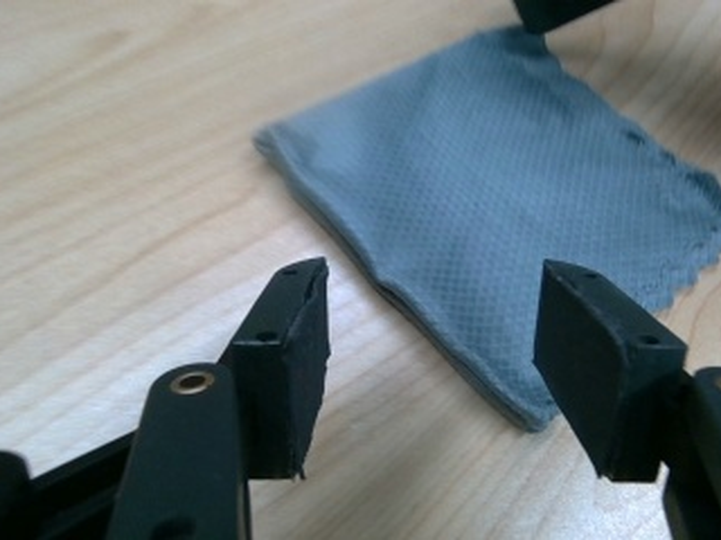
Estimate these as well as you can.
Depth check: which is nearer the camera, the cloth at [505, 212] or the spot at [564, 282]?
The spot at [564, 282]
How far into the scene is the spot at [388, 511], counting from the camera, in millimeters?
About 111 mm
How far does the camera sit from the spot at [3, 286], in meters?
About 0.133 m
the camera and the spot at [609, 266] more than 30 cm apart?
Nope
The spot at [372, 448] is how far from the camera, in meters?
About 0.118 m
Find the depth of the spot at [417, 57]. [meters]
About 0.199 m
